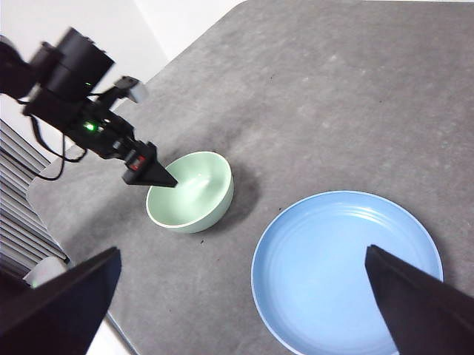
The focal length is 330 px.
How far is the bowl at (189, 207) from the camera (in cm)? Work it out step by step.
Physical size ≈ 13.8 cm
Edge pixels: (166, 227), (222, 156)
Apparent size = √((222 − 166)² + (227 − 156)²) = 90 px
Depth = focal length × physical size / apparent size = 330 × 13.8 / 90 = 50.6 cm
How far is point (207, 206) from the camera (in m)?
0.519
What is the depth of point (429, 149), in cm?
44.7
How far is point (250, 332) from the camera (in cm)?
37.9
